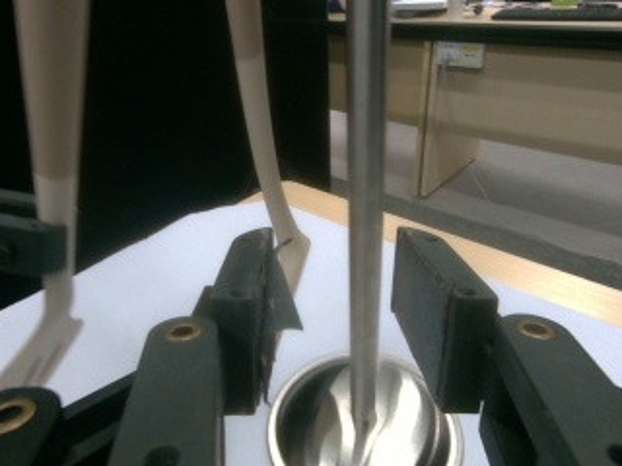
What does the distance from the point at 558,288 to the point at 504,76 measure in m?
1.306

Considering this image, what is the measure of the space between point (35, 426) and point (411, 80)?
1868 mm

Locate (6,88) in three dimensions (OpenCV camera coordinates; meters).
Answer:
(-0.614, -0.293, 0.826)

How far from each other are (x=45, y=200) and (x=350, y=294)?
0.537 feet

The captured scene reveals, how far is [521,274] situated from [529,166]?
6.548 feet

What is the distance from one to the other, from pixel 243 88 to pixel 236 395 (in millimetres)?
159

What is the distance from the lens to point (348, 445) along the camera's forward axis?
0.312m

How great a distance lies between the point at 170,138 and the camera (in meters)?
1.161

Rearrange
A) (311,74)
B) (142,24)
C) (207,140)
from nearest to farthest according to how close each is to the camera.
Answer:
(142,24)
(207,140)
(311,74)

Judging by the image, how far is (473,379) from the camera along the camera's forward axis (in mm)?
76

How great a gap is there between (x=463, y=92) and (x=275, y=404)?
5.315 ft

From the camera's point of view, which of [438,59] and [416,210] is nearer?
[438,59]

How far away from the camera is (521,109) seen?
1.561m

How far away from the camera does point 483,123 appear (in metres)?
1.681

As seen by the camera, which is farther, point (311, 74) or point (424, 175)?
point (424, 175)

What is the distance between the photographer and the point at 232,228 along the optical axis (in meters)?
0.581

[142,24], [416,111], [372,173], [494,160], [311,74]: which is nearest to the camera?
[372,173]

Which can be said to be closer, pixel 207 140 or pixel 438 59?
pixel 207 140

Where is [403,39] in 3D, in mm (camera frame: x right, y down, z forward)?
(363, -764, 1675)

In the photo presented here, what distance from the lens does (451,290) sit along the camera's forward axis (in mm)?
74

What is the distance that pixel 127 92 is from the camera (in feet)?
3.322

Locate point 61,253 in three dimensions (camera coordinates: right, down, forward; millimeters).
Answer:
(-102, 8, 169)

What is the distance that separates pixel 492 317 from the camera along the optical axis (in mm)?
73
